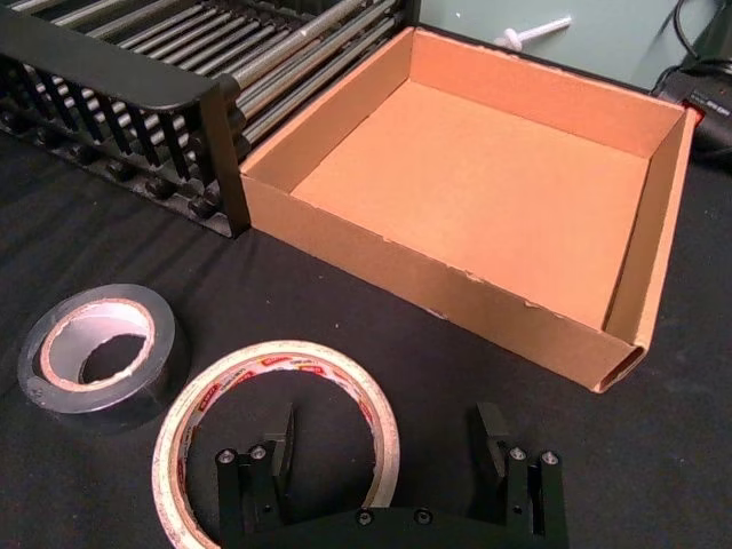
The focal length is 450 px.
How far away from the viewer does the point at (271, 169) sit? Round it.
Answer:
25cm
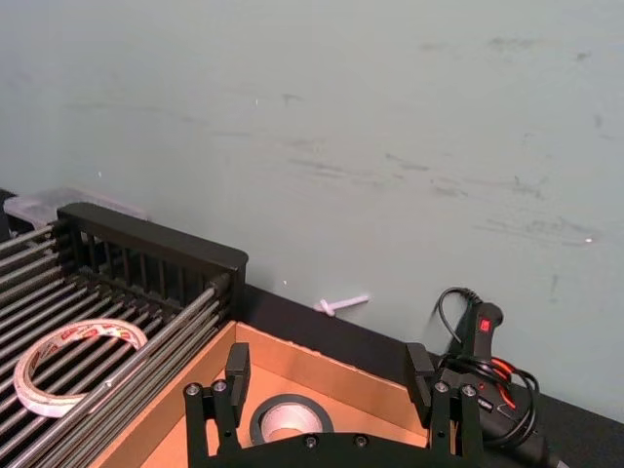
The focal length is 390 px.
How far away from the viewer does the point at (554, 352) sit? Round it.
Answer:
35cm
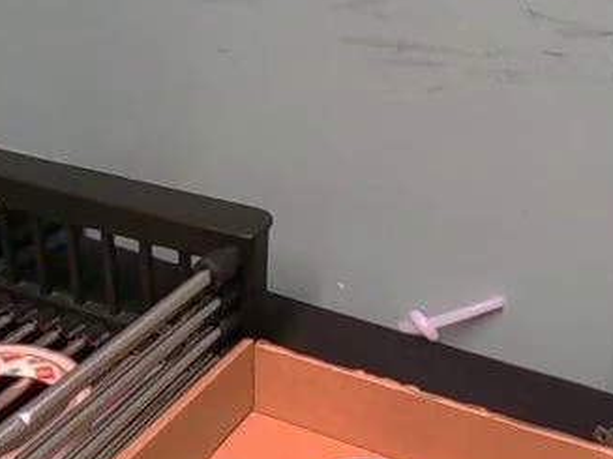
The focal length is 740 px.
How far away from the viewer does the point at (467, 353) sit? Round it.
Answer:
42cm
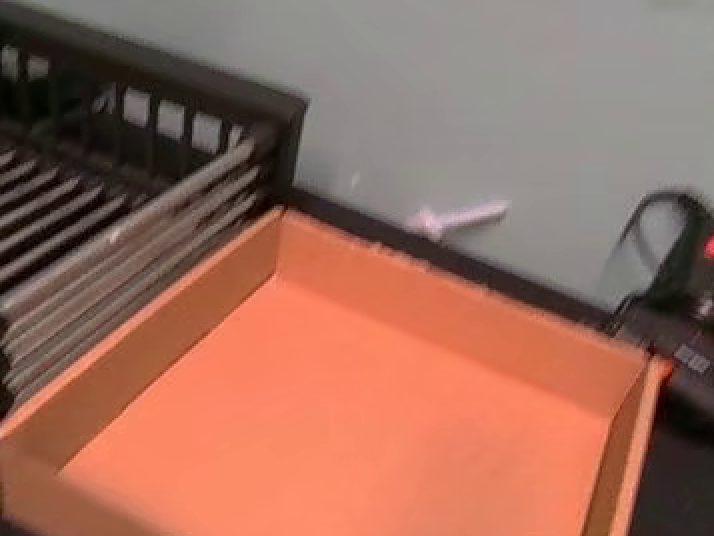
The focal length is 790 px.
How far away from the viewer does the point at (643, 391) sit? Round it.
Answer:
34cm
